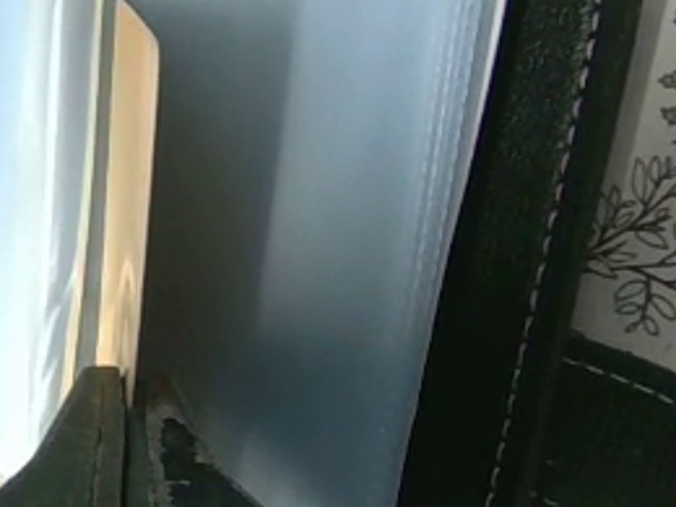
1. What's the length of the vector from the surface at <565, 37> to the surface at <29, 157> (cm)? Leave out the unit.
8.9
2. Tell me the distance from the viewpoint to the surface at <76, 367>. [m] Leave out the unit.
0.171
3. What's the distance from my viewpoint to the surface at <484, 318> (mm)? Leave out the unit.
128
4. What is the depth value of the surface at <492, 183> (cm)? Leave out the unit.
12.6
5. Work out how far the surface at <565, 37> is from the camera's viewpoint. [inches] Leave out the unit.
4.8
